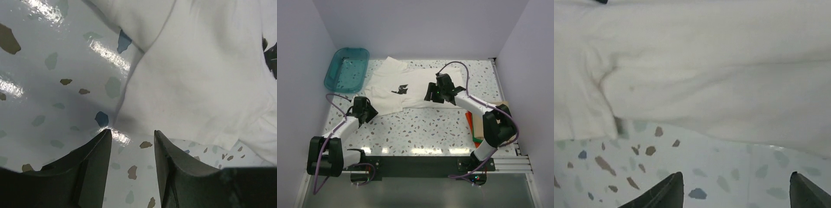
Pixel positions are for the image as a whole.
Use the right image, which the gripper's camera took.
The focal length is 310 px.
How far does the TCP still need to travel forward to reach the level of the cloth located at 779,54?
10.1 centimeters
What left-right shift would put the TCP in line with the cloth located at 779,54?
right 2.9 centimeters
